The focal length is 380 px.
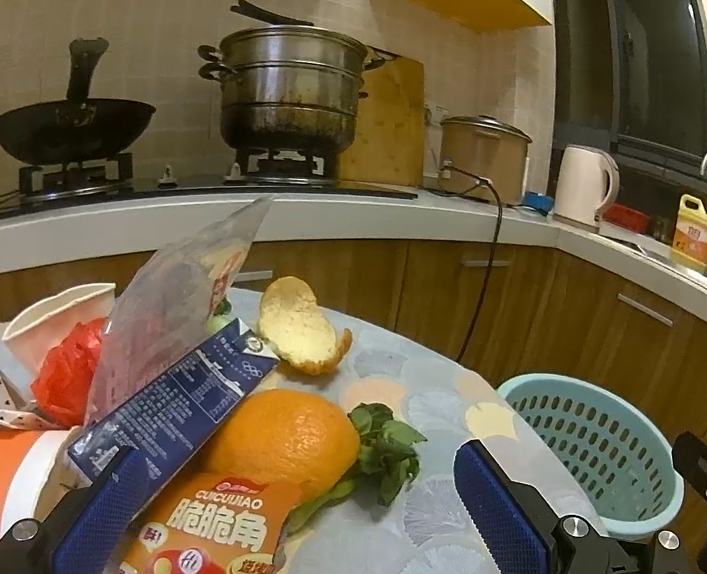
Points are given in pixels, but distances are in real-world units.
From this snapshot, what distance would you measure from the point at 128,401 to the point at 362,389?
180mm

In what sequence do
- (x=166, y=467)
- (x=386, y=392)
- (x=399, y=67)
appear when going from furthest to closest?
(x=399, y=67) → (x=386, y=392) → (x=166, y=467)

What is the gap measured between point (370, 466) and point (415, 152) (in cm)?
115.2

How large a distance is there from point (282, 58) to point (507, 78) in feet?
3.141

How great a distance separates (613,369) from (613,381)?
2.7cm

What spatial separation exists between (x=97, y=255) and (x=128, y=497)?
1.164 feet

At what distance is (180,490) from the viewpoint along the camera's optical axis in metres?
0.141

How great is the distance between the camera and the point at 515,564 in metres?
0.066

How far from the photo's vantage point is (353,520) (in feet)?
0.560

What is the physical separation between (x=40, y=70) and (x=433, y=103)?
1185 millimetres

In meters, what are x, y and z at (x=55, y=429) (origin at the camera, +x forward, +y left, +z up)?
(0.134, 0.143, -0.065)

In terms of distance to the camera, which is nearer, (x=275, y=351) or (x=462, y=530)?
(x=462, y=530)

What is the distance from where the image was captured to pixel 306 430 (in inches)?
6.79

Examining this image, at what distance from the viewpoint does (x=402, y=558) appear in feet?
0.499

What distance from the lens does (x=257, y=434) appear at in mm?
166

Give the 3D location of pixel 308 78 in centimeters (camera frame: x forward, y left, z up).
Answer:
(62.3, 6.9, 38.3)

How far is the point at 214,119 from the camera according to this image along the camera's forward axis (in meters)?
0.884

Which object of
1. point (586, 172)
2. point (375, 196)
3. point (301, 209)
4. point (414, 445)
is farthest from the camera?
point (586, 172)

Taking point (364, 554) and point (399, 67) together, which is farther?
point (399, 67)

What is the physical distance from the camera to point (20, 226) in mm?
285

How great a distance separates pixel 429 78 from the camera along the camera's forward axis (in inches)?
46.22

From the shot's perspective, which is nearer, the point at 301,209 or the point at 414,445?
the point at 414,445

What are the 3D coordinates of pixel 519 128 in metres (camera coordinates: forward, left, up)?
(1.207, -0.605, 0.582)
